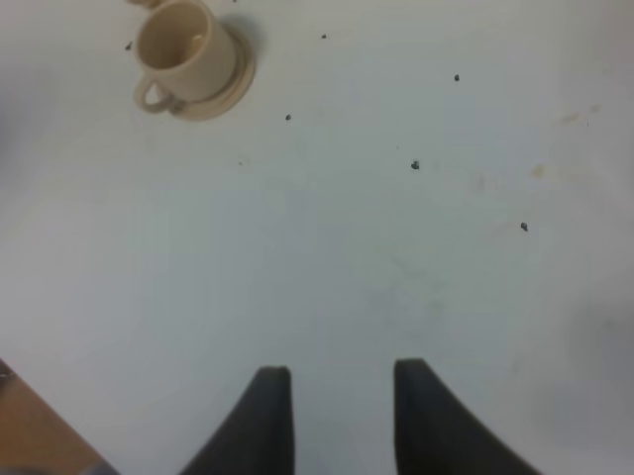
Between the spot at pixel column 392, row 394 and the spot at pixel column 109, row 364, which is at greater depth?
The spot at pixel column 109, row 364, by depth.
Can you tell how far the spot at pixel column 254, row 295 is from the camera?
The depth is 0.358 metres.
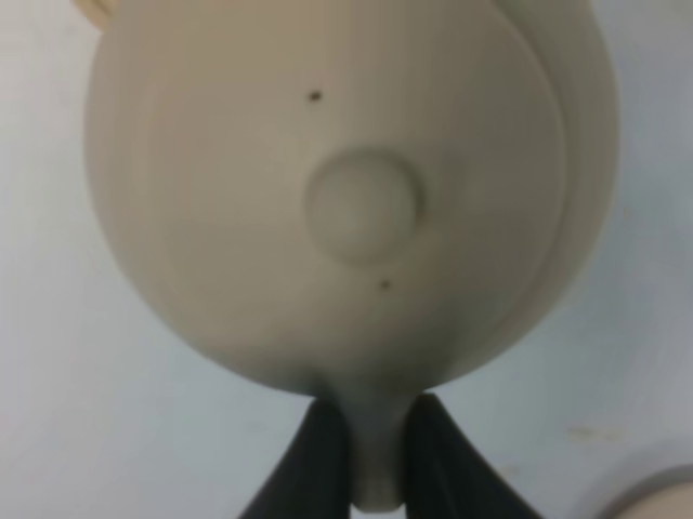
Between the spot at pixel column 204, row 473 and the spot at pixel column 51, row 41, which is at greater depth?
The spot at pixel column 204, row 473, by depth.
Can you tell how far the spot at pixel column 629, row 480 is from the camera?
The depth is 0.307 metres.
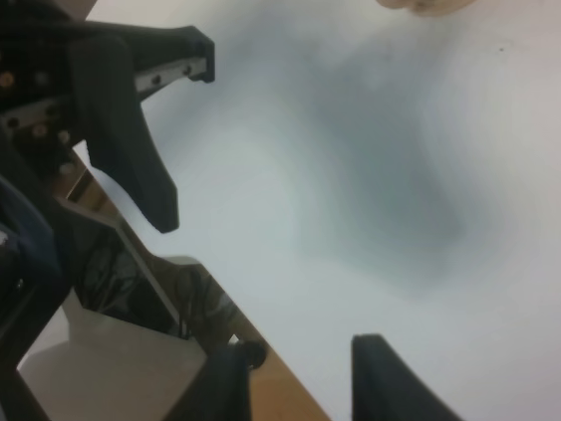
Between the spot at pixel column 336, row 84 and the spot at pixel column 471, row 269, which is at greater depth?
The spot at pixel column 336, row 84, by depth.
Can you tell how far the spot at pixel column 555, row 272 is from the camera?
The depth is 0.282 metres.
